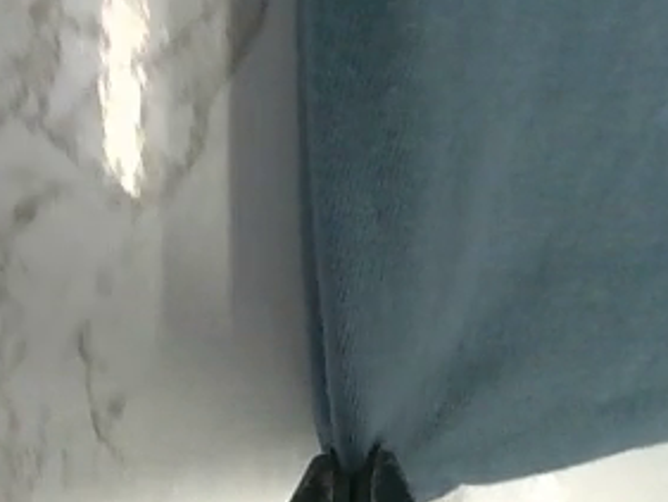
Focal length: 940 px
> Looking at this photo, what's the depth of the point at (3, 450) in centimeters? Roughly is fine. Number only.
13
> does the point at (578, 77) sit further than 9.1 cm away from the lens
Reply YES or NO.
YES
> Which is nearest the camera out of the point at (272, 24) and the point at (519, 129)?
point at (272, 24)
